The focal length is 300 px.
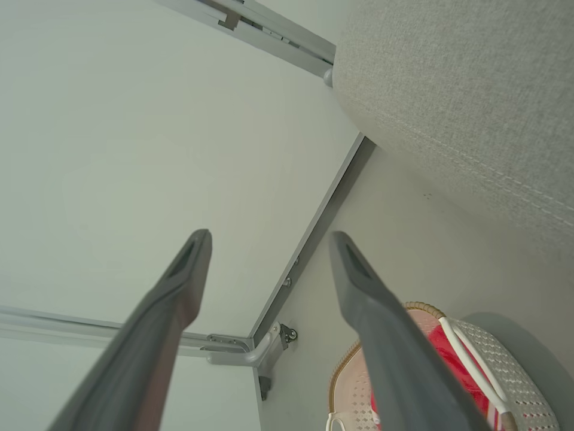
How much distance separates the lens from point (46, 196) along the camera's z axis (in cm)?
69.1

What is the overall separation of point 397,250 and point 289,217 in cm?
33.2

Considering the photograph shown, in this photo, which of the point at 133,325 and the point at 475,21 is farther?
the point at 475,21

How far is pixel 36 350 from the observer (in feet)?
2.50

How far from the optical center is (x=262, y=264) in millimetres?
979

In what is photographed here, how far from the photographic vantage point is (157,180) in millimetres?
748

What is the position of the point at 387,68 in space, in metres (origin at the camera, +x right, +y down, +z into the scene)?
(0.100, -0.146, 0.299)

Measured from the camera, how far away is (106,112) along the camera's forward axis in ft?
2.09

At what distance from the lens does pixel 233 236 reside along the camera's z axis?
2.934 feet

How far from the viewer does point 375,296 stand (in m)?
0.08

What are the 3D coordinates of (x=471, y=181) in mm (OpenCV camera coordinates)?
(133, -25, 224)

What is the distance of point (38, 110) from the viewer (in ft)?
1.95

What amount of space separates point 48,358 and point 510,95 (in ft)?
3.66

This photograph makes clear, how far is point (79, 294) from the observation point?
867 mm

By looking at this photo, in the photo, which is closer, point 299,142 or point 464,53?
point 464,53

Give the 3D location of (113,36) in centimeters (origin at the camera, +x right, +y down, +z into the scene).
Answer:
(-36.2, -37.6, 57.0)

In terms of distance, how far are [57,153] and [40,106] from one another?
0.366ft

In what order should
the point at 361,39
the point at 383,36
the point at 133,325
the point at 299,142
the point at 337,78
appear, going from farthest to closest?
1. the point at 299,142
2. the point at 337,78
3. the point at 361,39
4. the point at 383,36
5. the point at 133,325

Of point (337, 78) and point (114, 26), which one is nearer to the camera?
point (337, 78)

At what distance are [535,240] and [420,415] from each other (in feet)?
0.62

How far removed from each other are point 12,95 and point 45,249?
16.66 inches

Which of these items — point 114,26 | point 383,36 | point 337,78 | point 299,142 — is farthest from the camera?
point 299,142

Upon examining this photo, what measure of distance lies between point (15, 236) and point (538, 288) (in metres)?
1.14
